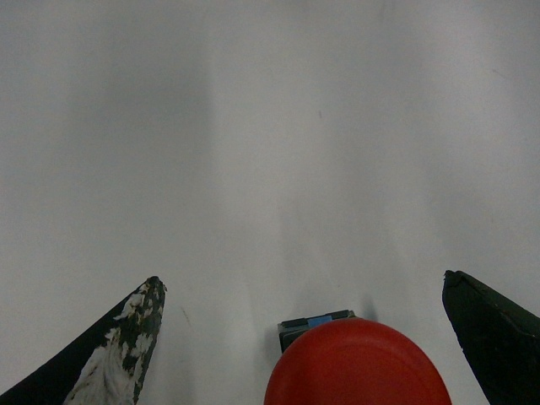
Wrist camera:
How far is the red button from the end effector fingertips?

It measures 3.3 centimetres.

